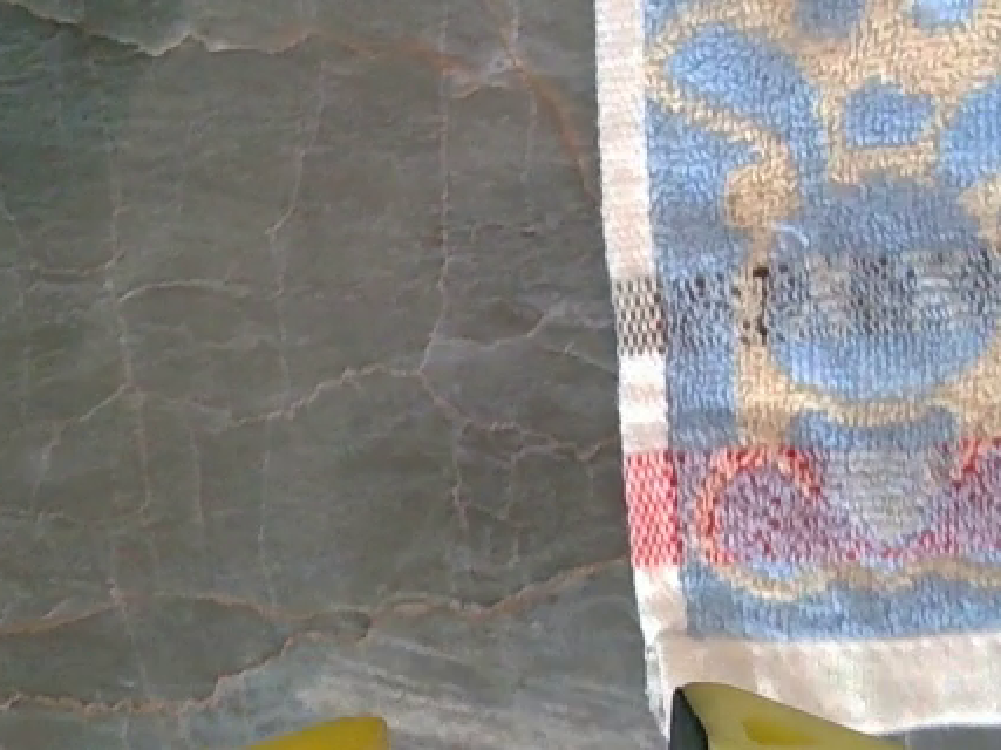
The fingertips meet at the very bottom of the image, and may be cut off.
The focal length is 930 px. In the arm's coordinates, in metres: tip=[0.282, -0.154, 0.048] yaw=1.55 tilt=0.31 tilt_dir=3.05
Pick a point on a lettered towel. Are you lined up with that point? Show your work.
Lettered towel: at (906, 277)
Where the gripper would land: (523, 599)
Offset right in the picture ≈ 0.052 m
Offset up in the picture ≈ 0.045 m
Picture right, in the arm's axes = (cos(yaw), sin(yaw)) = (cos(1.55), sin(1.55)) = (0.021, 1.000)
Picture up, in the arm's axes = (-sin(yaw), cos(yaw)) = (-1.000, 0.021)
Move = offset right × picture right + offset up × picture up = 0.052 × (0.021, 1.000) + 0.045 × (-1.000, 0.021) = (-0.044, 0.053) m
Goal = tip + move = (0.282, -0.154) + (-0.044, 0.053) = (0.238, -0.101) m
Length of the move = √((-0.044)² + 0.053²) = 0.069 m
Lined up (within 0.02 m)? 0.069 ≥ 0.02, so no
